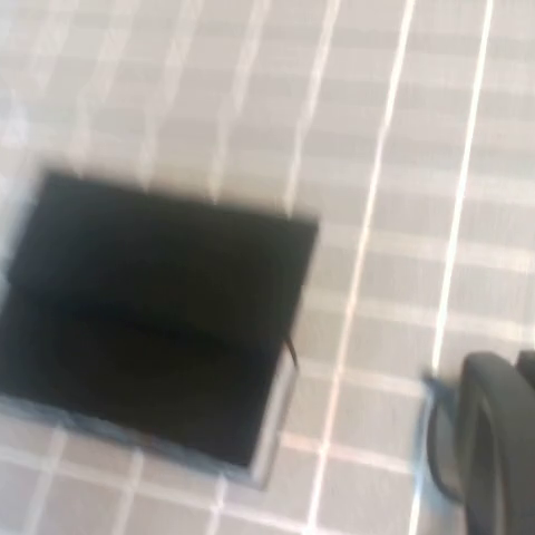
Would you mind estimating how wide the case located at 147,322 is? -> 165 millimetres
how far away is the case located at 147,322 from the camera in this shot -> 352 millimetres
